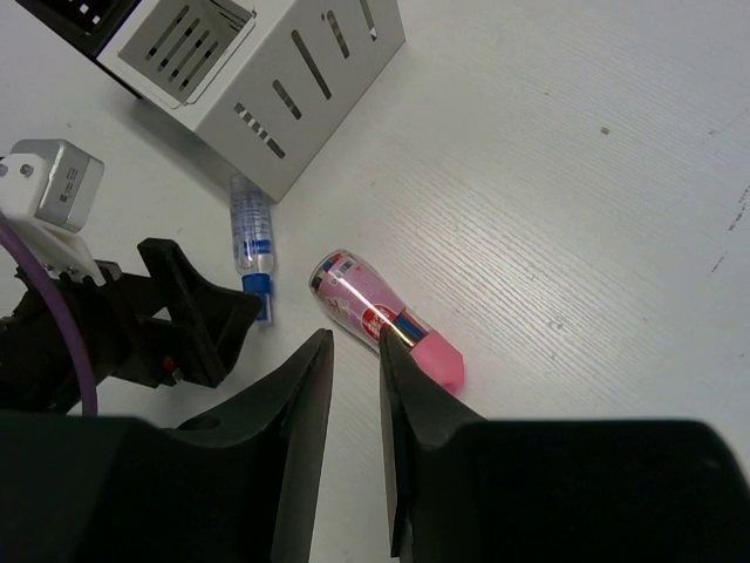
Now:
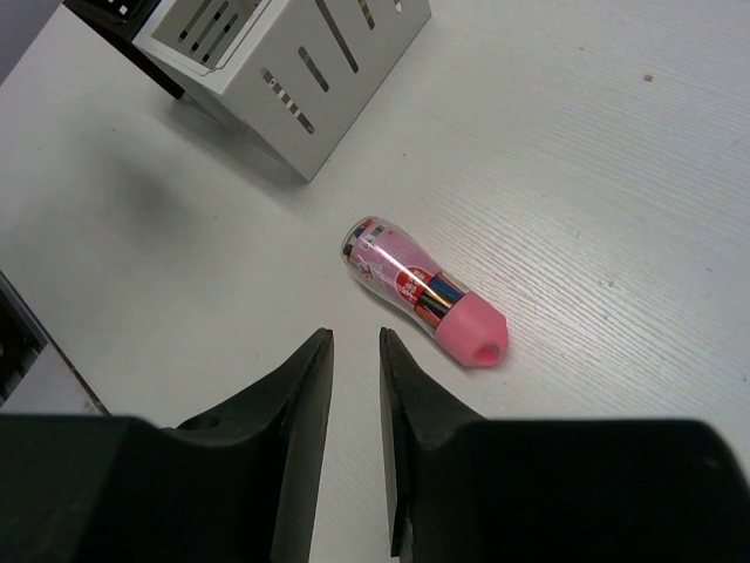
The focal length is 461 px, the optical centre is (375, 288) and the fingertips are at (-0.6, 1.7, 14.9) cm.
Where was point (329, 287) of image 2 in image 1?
[297, 312]
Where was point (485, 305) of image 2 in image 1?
[445, 345]
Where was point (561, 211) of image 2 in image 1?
[520, 253]
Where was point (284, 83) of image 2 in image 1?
[255, 113]
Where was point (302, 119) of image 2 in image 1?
[273, 144]
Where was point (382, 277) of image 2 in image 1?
[349, 312]
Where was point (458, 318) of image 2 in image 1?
[420, 356]
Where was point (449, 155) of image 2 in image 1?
[417, 188]
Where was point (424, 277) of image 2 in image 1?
[389, 315]
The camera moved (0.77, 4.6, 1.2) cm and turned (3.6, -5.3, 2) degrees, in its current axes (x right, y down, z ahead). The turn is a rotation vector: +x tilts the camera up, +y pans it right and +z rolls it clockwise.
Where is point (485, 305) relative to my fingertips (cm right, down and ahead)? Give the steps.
In image 1: (445, 345)
Lens distortion: small
With the camera's turn undone = (445, 345) rotated by (-3.6, 5.3, -2) degrees = (493, 373)
Disparity in y = 373 − 305 = 68 px
Pixels from centre = 373 − 288 = 85 px
Depth = (focal length × move down − pixels from centre × move ahead) / disparity = (461 × 4.6 − 85 × 1.2) / 68 = (2120.6 − 102) / 68 = 2018.6 / 68 = 29.7 cm
Right of the camera = (x − centre x) × depth / focal length = (485 − 375) × 29.7 / 461 = 7.1 cm
Down from the camera = (y − centre y) × depth / focal length = (305 − 288) × 29.7 / 461 = 1.1 cm
From the fingertips = (right, down, depth) − fingertips = (7.1, 1.1, 29.7) − (-0.6, 1.7, 14.9) = (7.7, -0.6, 14.8) cm
Between the fingers? no
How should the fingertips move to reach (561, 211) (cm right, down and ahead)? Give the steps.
In image 1: (520, 253)
Lens distortion: small
With the camera's turn undone = (520, 253) rotated by (-3.6, 5.3, -2) degrees = (567, 275)
Disparity in y = 275 − 211 = 64 px
Pixels from centre = 275 − 288 = -13 px
Depth = (focal length × move down − pixels from centre × move ahead) / disparity = (461 × 4.6 − (-13) × 1.2) / 64 = (2120.6 − (-15.6)) / 64 = 2136.2 / 64 = 33.4 cm
Right of the camera = (x − centre x) × depth / focal length = (561 − 375) × 33.4 / 461 = 13.5 cm
Down from the camera = (y − centre y) × depth / focal length = (211 − 288) × 33.4 / 461 = -5.6 cm
From the fingertips = (right, down, depth) − fingertips = (13.5, -5.6, 33.4) − (-0.6, 1.7, 14.9) = (14.1, -7.3, 18.5) cm
Between the fingers? no
